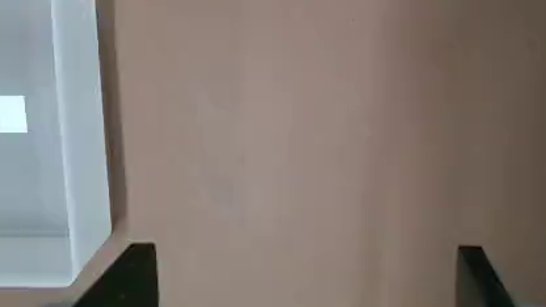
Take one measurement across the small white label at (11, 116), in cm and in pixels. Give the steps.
Real size ≈ 4.5 cm
Opposite edges: (11, 96), (11, 133)
Size in pixels = 133 − 96 = 37 px
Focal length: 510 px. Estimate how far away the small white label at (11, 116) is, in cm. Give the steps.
Depth = focal length × real size ÷ size in pixels = 510 × 4.5 ÷ 37 = 62.0 cm
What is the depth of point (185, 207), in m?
0.62
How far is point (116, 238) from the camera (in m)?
0.63
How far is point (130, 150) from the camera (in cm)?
61.6
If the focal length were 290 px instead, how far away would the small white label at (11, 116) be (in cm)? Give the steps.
Depth = focal length × real size ÷ size in pixels = 290 × 4.5 ÷ 37 = 35.3 cm
